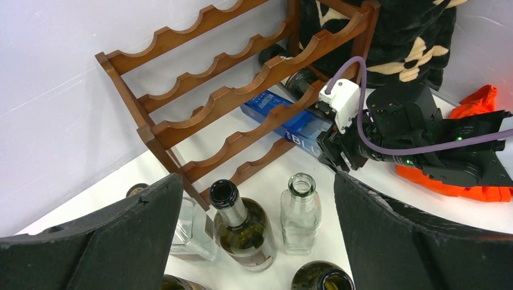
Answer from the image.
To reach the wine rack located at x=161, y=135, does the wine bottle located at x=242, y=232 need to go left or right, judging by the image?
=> Left
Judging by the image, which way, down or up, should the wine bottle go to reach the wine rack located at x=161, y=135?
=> Up
